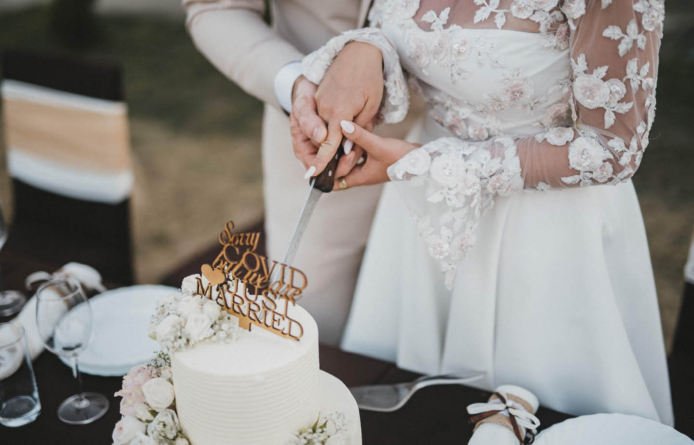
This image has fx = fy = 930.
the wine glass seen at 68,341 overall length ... 18 centimeters.
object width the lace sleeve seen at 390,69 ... 13 centimeters.
